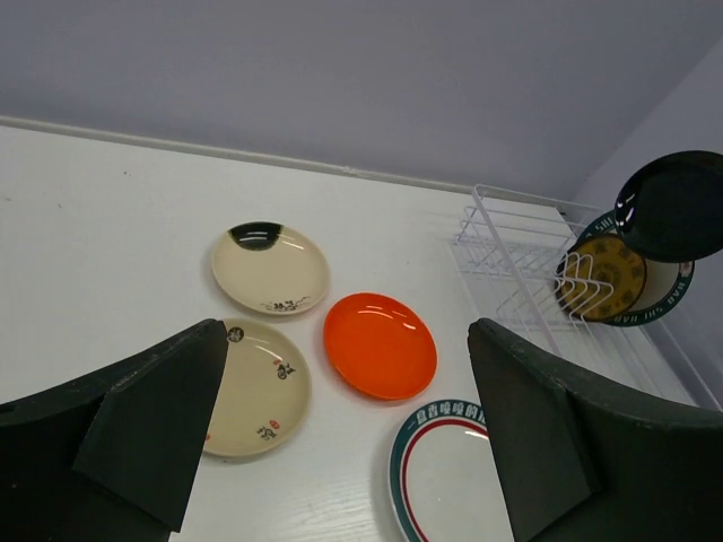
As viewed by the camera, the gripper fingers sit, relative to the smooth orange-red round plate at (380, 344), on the left.
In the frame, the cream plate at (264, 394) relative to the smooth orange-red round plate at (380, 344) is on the left.
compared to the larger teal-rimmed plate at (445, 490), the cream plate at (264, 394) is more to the left in this shot.
